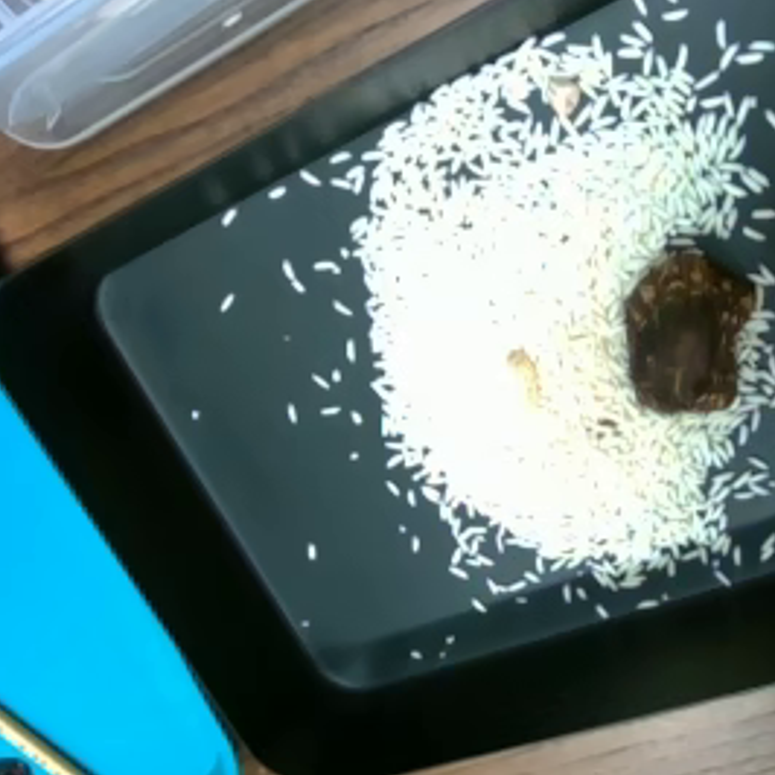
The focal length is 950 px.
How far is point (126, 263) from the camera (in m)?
0.287
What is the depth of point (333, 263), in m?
0.274
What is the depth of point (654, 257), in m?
0.252
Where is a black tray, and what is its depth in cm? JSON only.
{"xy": [243, 418], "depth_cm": 30.3}
